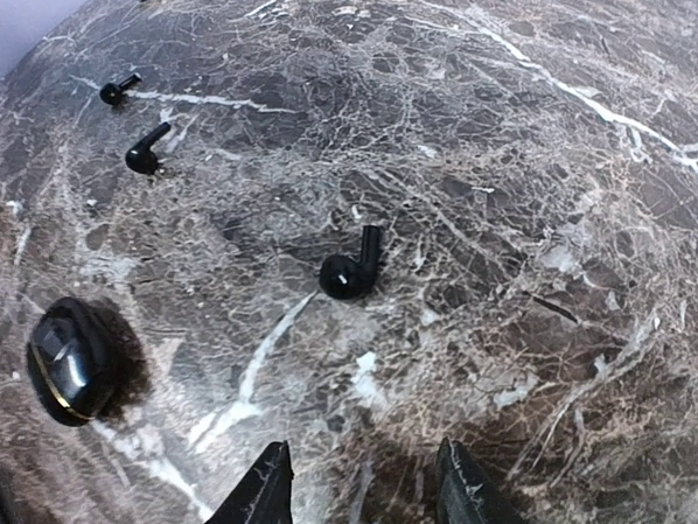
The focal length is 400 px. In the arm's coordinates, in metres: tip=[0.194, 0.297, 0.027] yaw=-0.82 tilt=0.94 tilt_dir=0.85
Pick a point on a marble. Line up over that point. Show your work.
Marble: pixel (538, 134)
Where the gripper would land: (374, 459)
Error right in the picture ≈ 0.074 m
Error up in the picture ≈ 0.121 m
Picture right, in the arm's axes = (cos(yaw), sin(yaw)) = (cos(-0.82), sin(-0.82)) = (0.682, -0.731)
Picture up, in the arm's axes = (-sin(yaw), cos(yaw)) = (0.731, 0.682)
Move = error right · picture right + error up · picture up = 0.074 · (0.682, -0.731) + 0.121 · (0.731, 0.682) = (0.139, 0.028) m
Target = tip + move = (0.194, 0.297) + (0.139, 0.028) = (0.333, 0.325) m
Distance to move = √(0.139² + 0.028²) = 0.142 m
Lined up before moving (within 0.02 m)? 0.142 ≥ 0.02, so no
